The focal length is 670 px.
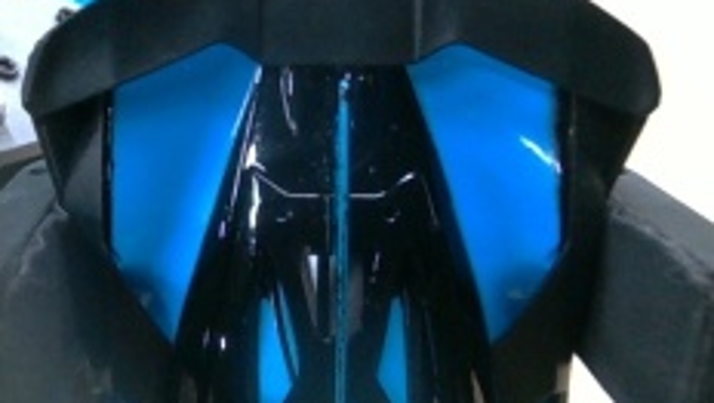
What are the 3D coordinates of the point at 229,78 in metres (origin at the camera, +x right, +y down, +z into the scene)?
(-0.014, -0.013, 0.070)

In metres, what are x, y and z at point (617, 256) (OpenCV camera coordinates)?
(0.029, 0.006, 0.082)

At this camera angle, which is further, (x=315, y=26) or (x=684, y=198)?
(x=684, y=198)

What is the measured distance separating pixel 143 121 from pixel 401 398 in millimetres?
42

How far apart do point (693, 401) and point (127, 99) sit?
0.065 metres

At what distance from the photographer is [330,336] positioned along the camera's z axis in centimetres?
7.7

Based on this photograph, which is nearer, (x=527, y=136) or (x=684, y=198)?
(x=527, y=136)

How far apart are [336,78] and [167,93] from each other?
0.018 meters

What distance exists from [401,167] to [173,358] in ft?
0.109

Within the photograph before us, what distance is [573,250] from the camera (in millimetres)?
80

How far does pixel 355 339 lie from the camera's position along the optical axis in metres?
0.077

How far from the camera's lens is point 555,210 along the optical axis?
0.257ft

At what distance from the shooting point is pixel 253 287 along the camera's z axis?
0.247ft

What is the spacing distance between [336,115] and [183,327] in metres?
0.029

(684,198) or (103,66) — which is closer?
(103,66)

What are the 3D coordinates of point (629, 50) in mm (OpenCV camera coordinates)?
(28, -16, 74)

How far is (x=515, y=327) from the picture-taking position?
0.260 ft

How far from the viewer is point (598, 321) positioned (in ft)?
0.281

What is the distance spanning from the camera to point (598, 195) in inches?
3.19

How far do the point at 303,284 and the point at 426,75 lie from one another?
0.087 ft

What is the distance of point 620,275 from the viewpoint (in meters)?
0.082
